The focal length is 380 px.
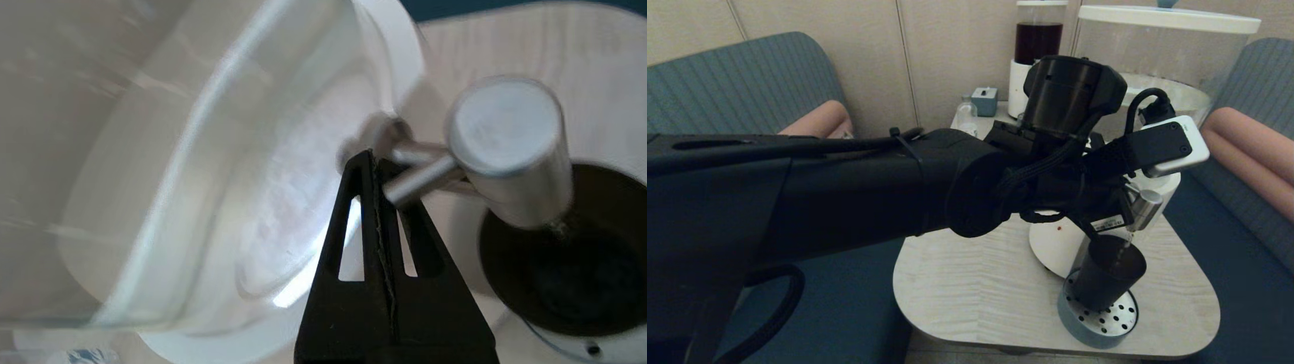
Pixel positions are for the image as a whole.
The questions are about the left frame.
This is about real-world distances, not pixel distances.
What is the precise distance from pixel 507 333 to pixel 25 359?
0.596 metres

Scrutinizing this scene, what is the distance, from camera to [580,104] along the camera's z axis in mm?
327

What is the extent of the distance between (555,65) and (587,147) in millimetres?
87

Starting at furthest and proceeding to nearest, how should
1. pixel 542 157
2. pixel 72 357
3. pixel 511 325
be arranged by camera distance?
pixel 72 357 > pixel 511 325 > pixel 542 157

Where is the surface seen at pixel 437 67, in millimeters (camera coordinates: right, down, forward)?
(132, -132, 433)

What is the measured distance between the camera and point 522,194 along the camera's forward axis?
0.087 meters

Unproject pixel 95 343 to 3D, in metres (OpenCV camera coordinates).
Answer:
(-0.374, 0.266, 0.632)

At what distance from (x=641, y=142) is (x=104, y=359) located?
2.328ft

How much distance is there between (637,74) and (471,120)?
32.3 cm

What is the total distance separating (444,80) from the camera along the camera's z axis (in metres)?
0.424

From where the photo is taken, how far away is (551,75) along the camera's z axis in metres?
0.348

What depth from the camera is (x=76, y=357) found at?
0.551m

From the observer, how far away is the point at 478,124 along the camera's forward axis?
85 mm

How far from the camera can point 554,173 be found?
83 millimetres

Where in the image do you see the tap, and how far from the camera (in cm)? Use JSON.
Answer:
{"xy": [508, 142], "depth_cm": 8.0}

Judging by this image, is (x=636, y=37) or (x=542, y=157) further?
(x=636, y=37)

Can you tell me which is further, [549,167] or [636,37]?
[636,37]

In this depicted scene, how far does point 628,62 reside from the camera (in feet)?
1.018
